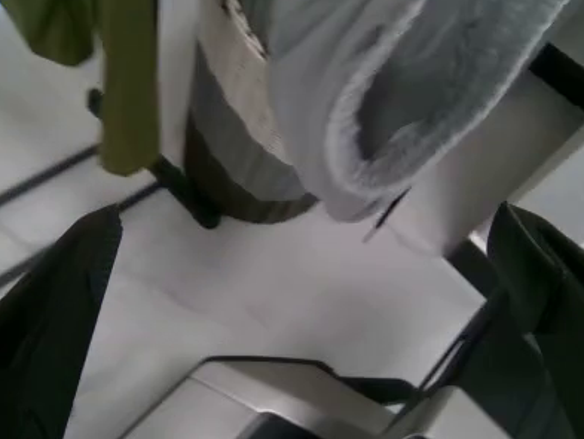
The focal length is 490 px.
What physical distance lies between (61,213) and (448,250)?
2.645 ft

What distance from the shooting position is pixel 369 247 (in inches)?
40.89

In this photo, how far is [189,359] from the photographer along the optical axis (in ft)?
2.709

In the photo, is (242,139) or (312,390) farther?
(242,139)

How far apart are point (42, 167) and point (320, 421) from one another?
0.723 metres

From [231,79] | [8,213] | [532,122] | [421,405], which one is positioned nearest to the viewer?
[421,405]

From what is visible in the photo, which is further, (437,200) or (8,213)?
(437,200)

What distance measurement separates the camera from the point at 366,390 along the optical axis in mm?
633

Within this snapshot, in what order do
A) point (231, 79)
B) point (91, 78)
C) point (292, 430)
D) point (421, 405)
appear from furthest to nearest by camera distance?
point (91, 78)
point (231, 79)
point (292, 430)
point (421, 405)

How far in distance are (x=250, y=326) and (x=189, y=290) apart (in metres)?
0.131

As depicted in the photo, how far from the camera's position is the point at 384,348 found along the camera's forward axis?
93.6 cm

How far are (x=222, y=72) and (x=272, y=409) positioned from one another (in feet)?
1.457

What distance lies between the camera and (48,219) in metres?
0.880

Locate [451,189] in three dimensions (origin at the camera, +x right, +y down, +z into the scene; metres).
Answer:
(0.378, -0.069, 1.182)

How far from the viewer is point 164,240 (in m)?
0.923

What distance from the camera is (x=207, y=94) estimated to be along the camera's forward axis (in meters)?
0.740

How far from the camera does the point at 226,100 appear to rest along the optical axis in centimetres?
69.3

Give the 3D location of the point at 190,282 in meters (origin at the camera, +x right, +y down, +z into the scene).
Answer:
(-0.190, 0.118, 0.896)

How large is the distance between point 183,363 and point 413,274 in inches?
20.01

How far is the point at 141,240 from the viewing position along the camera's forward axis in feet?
2.988

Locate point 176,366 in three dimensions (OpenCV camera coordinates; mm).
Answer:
(-199, 253, 814)

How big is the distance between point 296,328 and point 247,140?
38.2 centimetres

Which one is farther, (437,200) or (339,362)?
(437,200)
